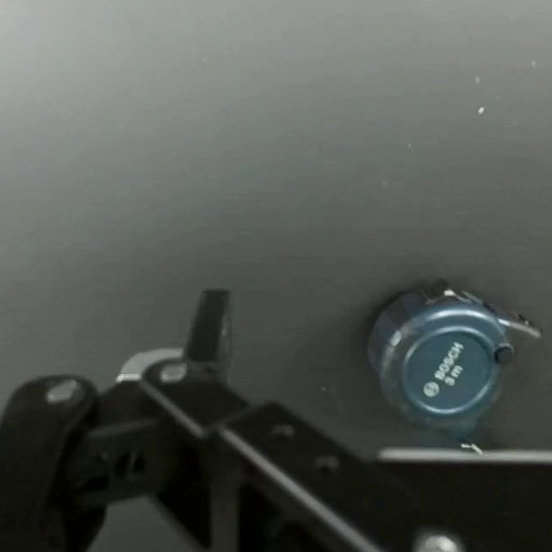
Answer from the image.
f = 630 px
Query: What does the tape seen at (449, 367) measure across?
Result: 6.1 cm
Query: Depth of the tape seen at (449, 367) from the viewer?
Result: 26.9 cm
